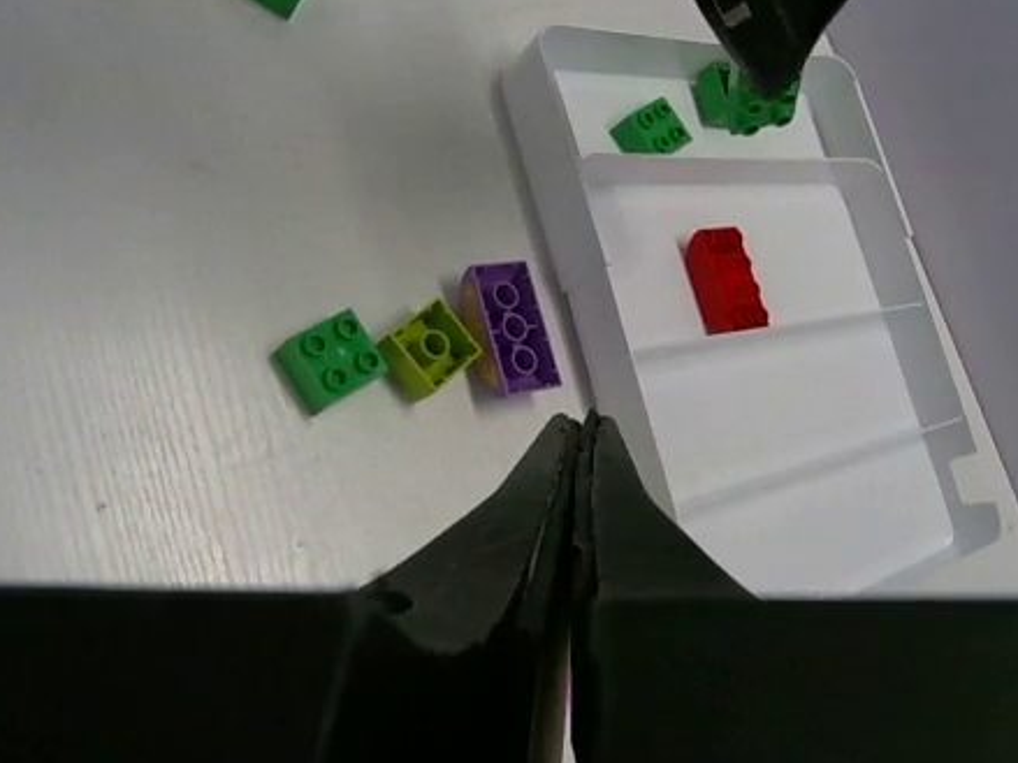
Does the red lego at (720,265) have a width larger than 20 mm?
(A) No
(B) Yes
B

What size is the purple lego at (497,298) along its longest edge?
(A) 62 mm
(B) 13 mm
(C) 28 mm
A

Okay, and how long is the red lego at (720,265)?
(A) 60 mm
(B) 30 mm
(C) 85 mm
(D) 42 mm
A

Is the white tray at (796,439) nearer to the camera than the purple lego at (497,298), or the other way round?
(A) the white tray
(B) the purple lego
B

